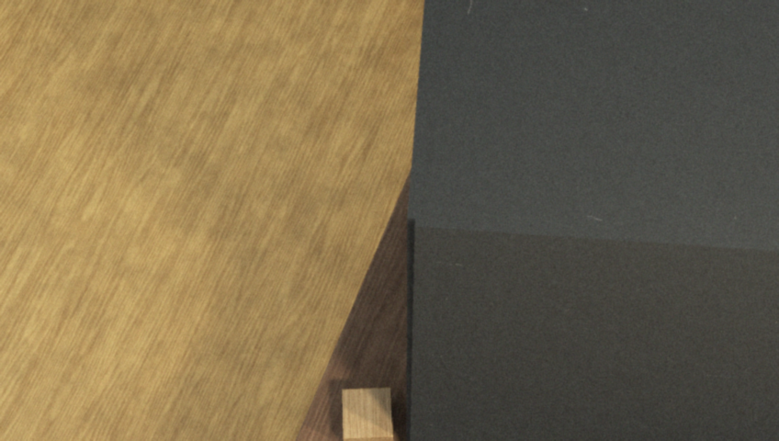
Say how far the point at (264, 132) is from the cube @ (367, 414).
100.7cm
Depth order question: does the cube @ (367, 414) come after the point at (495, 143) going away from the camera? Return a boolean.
True
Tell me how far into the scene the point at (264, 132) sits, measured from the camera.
191.8cm
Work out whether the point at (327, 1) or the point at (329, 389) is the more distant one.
The point at (327, 1)
